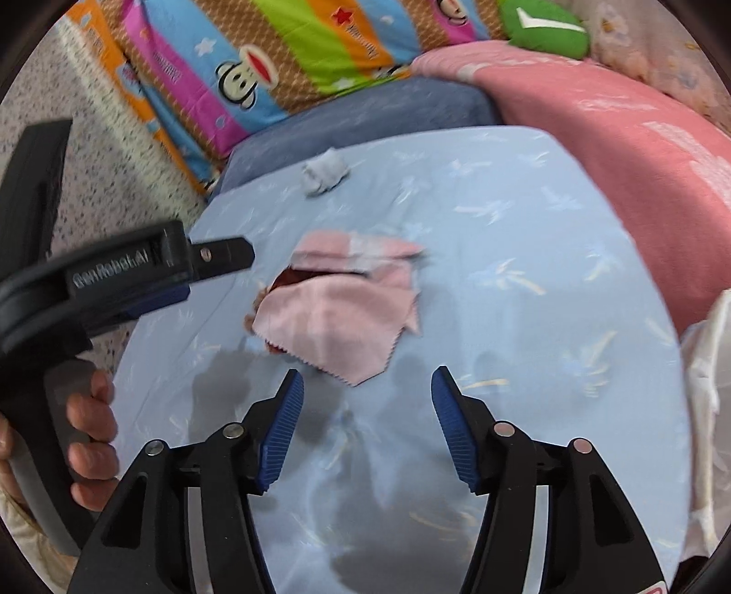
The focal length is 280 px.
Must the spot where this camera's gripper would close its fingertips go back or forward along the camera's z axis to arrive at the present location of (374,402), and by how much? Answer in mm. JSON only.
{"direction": "forward", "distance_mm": 48}

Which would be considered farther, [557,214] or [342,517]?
[557,214]

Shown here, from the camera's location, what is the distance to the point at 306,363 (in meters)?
0.21

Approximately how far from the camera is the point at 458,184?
0.28m

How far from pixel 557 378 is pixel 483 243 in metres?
0.13

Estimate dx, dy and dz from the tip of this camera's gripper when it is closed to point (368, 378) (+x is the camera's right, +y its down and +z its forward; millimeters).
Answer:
(-1, 11, 59)

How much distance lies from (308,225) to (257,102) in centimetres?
71.2

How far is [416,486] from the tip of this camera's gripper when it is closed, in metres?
0.07

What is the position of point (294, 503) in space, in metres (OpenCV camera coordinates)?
(-0.048, 0.129, 0.150)

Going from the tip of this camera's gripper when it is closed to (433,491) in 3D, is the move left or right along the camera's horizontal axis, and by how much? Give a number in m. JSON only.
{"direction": "right", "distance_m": 0.037}

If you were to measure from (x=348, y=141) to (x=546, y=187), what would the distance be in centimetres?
44.8

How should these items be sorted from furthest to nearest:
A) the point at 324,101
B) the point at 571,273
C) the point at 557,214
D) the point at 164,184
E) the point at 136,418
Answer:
the point at 324,101 > the point at 164,184 > the point at 136,418 > the point at 557,214 > the point at 571,273

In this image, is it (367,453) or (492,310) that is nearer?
(367,453)

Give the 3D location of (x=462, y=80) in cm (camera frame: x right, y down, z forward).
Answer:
(25.1, -59.9, 53.6)

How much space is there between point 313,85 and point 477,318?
0.92 m

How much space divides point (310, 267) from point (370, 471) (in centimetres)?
14.6

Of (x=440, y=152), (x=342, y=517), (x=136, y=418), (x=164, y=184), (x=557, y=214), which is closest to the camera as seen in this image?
(x=342, y=517)

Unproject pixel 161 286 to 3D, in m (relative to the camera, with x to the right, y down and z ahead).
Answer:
(-0.070, -0.007, 0.077)

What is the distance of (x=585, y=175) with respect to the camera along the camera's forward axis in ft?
0.78

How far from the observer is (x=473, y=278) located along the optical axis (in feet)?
0.68

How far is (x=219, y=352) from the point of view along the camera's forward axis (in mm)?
249

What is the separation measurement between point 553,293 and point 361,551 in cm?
21.6

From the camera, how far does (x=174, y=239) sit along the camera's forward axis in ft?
0.25

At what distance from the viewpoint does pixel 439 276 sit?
21.8 centimetres

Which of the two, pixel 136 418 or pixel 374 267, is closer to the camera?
pixel 374 267

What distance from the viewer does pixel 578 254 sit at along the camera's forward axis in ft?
0.61

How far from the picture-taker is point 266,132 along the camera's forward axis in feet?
2.40
